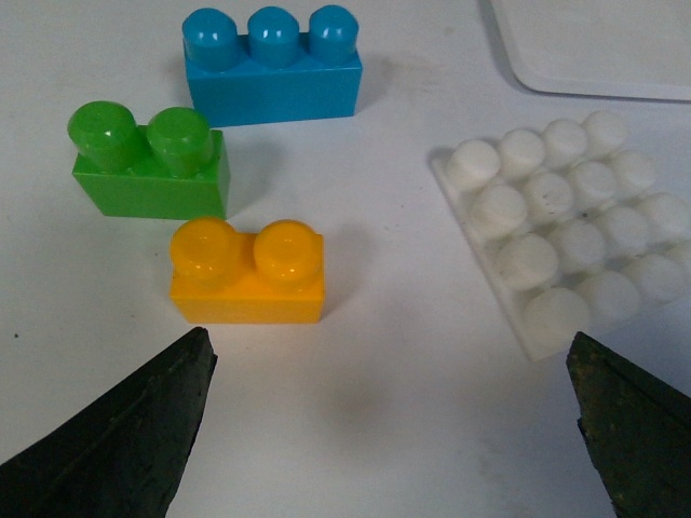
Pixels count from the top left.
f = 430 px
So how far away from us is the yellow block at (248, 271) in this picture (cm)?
It's about 17.5 cm away.
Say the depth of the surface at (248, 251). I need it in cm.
Close to 17.7 cm.
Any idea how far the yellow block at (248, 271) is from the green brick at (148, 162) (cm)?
Approximately 7.3 cm.
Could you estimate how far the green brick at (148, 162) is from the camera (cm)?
About 19.4 cm from the camera.
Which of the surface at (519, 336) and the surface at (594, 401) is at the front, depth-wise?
That would be the surface at (594, 401).
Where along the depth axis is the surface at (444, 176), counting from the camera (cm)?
The surface at (444, 176) sits about 25.9 cm away.
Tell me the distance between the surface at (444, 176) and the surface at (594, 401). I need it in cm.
Straight line: 18.8 cm.
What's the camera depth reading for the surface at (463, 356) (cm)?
Depth: 22.0 cm.
